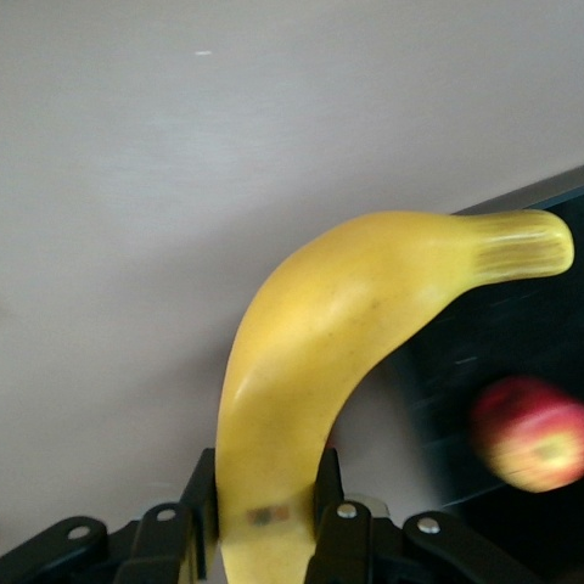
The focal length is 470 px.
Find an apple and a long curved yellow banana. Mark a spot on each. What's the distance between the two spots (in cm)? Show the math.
Apple: pixel (540, 438), depth ≈ 29.4 cm
Long curved yellow banana: pixel (366, 285), depth ≈ 10.8 cm
Offset in the image plane ≈ 16.4 cm
Depth offset = 29.4 − 10.8 = 18.6 cm
Straight-line distance = √(offset in the image plane² + depth offset²) = √(16.4² + 18.6²) = 24.8 cm
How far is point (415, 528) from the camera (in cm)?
10.8
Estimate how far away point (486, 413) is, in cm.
32.0
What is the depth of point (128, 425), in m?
0.332
